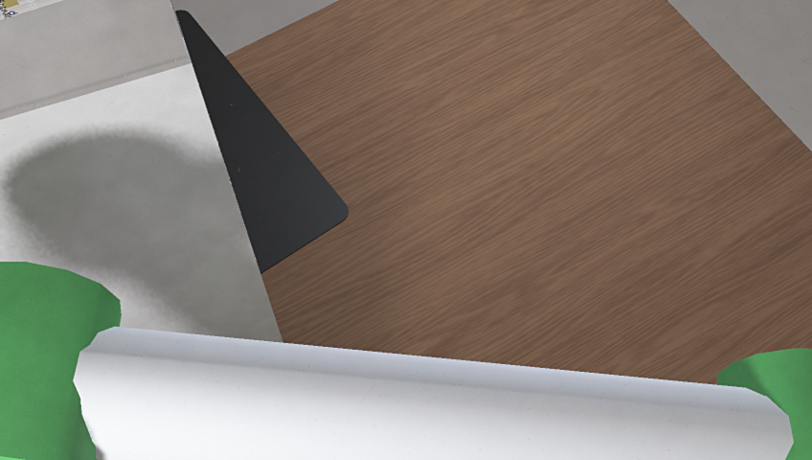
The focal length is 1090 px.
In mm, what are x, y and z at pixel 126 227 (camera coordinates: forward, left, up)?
(842, 215, 2)

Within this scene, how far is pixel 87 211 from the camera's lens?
806 millimetres

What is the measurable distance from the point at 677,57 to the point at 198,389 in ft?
3.424

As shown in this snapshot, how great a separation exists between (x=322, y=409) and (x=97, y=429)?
130 mm

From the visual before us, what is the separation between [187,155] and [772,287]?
818 millimetres

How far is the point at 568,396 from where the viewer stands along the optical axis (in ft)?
2.303

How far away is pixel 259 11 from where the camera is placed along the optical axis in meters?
2.399

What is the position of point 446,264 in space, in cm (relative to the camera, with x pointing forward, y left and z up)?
(135.6, -5.1, -4.3)

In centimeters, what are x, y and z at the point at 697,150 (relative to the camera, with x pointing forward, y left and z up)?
(142.5, -38.1, 10.3)

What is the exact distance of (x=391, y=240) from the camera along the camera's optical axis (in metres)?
1.375

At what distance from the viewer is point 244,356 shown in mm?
660

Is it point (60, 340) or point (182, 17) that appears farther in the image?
point (182, 17)

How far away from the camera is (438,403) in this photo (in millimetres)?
675

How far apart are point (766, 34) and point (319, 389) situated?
1933 millimetres

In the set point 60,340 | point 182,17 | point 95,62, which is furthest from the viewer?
point 182,17

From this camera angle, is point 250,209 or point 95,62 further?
point 250,209

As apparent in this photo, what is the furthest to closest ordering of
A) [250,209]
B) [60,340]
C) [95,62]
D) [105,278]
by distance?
[250,209]
[105,278]
[95,62]
[60,340]

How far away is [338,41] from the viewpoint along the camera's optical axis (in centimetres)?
152.7

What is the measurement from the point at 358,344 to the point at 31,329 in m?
0.713

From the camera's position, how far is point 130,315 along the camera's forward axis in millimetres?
961

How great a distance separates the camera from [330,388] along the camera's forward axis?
0.661m

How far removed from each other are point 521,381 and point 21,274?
0.313 meters
